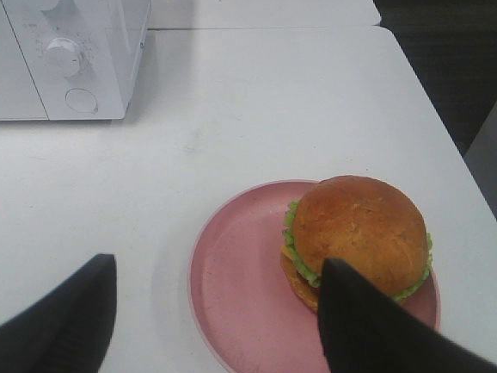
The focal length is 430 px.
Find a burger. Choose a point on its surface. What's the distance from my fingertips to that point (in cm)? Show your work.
Where the fingertips would meet: pixel (222, 286), depth ≈ 12.0 cm
Burger: pixel (357, 232), depth ≈ 31.1 cm
Forward = object depth - fingertip depth = 31.1 - 12.0 = 19.1 cm
Right of the fingertips ≈ 9.8 cm
Down from the fingertips ≈ 1.0 cm
Straight-line distance = sqrt(forward^2 + right^2 + down^2) = sqrt(19.1^2 + 9.8^2 + 1.0^2) = 21.5 cm
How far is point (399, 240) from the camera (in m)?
0.307
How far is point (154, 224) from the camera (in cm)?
43.8
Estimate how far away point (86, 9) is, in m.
0.427
